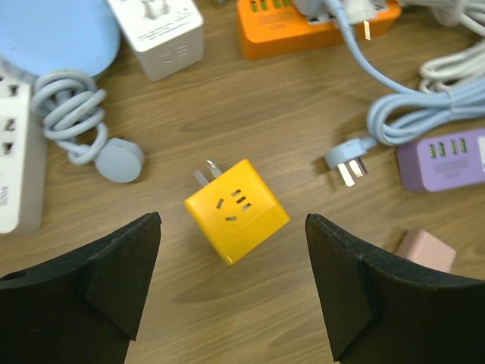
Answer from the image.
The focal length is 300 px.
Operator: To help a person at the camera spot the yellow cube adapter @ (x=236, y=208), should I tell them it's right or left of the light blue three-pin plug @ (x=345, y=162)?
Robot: left
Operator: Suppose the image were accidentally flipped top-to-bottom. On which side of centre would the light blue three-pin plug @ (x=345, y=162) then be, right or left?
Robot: right
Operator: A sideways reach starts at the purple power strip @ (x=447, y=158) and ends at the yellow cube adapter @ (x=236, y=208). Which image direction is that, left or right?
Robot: left
